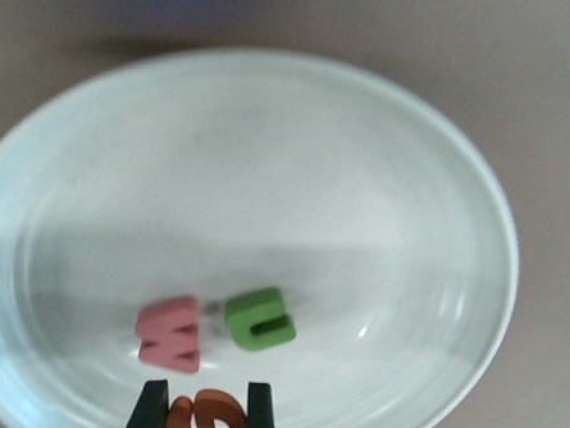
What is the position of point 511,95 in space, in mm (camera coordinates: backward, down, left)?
(-172, -39, -75)

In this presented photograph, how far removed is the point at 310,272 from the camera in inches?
7.57

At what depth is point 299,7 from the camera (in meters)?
0.149

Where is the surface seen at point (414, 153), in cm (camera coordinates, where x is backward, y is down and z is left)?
(-16.3, -1.9, -4.1)

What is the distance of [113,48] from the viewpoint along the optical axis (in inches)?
5.75

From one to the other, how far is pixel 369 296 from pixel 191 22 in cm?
12.2

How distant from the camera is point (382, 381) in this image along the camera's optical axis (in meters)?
0.218

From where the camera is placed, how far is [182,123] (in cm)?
15.4

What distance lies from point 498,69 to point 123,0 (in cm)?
11.9

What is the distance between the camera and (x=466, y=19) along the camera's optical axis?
0.158 meters

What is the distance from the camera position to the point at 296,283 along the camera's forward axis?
19.4cm

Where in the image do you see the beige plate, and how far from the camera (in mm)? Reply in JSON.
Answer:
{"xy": [214, 115], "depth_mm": 154}

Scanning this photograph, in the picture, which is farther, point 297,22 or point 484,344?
point 484,344

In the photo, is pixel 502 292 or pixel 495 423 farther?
pixel 495 423

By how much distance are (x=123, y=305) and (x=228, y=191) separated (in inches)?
2.48

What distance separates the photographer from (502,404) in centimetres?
25.3

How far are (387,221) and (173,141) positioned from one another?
0.082 m

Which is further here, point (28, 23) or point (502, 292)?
point (502, 292)
